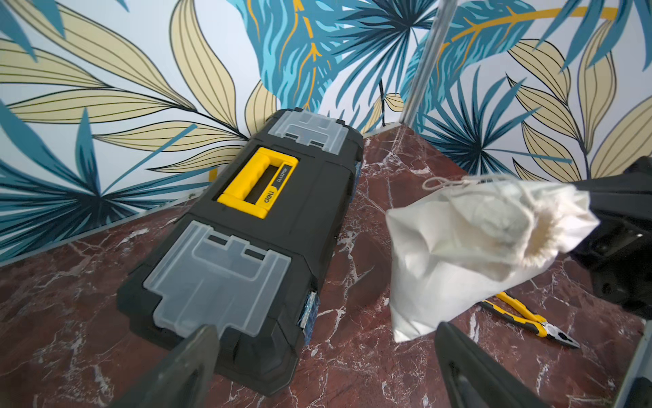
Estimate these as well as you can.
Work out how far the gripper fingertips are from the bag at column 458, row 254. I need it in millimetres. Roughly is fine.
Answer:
148
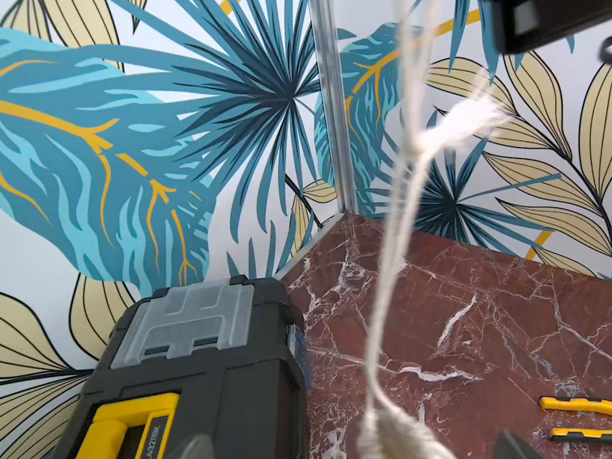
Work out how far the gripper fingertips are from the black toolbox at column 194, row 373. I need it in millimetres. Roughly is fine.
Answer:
257
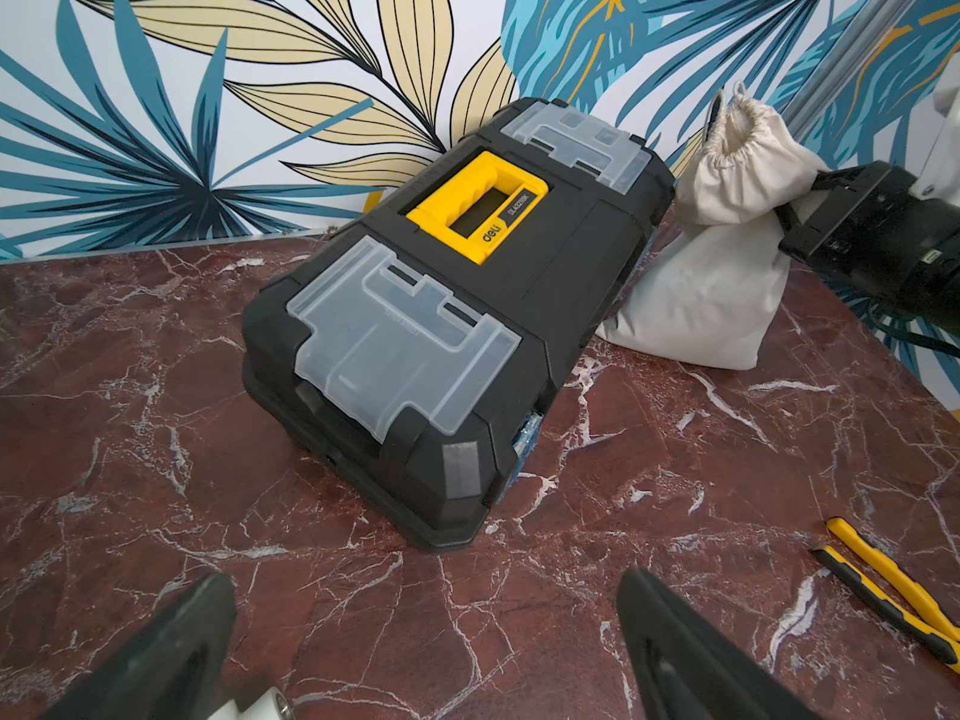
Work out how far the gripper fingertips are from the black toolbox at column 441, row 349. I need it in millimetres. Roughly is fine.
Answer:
159
